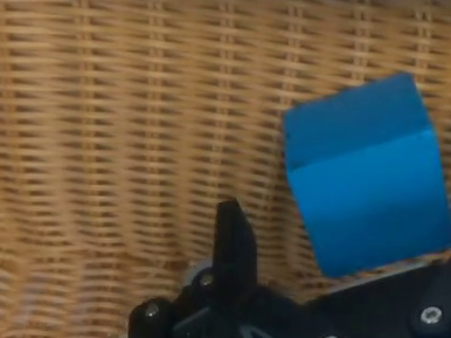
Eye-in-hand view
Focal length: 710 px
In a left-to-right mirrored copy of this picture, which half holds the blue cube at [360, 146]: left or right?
left
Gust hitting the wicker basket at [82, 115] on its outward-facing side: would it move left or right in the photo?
right
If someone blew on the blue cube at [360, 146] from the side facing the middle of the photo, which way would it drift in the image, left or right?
right
